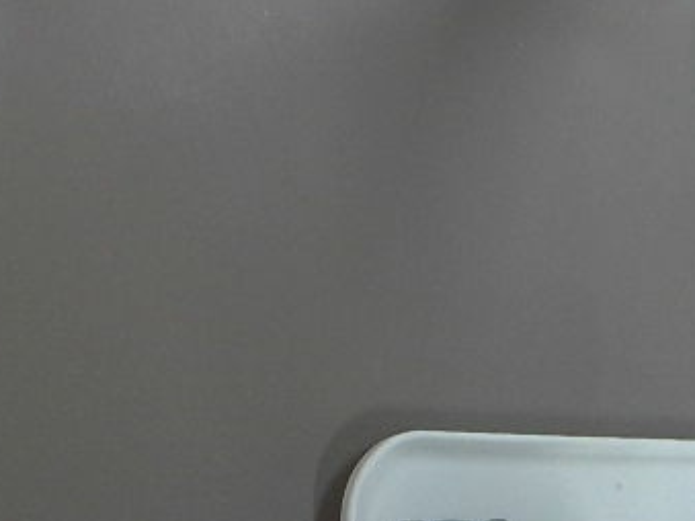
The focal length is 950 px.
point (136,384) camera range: 353 millimeters
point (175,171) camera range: 372 millimeters
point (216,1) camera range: 392 millimeters
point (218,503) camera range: 364 millimeters
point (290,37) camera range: 408 millimeters
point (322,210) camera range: 405 millimeters
